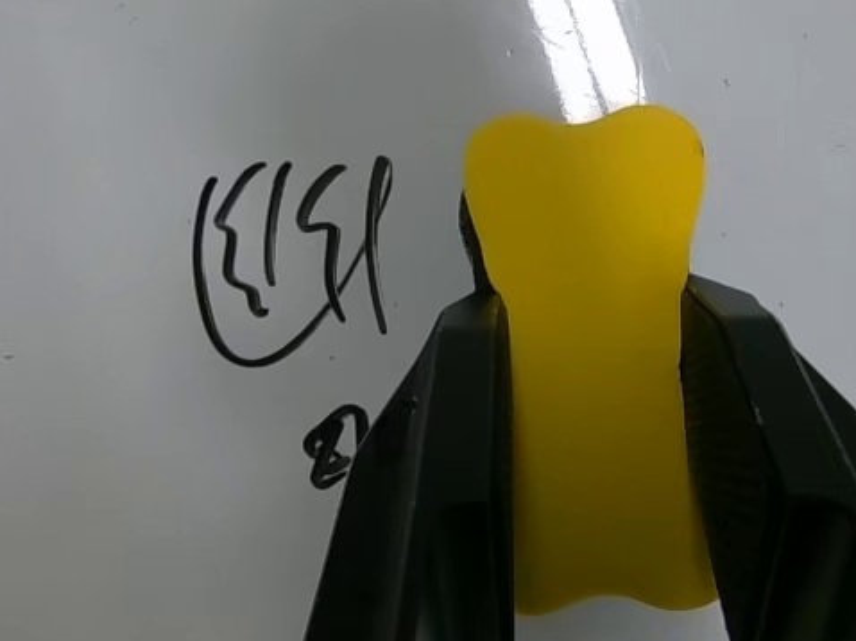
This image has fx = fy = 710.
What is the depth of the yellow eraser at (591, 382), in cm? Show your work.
Physical size ≈ 5.9 cm
Edges: (582, 124), (600, 595)
Apparent size = sqrt((600 - 582)^2 + (595 - 124)^2) = 471 px
Depth = focal length * physical size / apparent size = 710 * 5.9 / 471 = 8.9 cm
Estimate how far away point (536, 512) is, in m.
0.084
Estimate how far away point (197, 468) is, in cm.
11.8
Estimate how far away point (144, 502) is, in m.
0.118
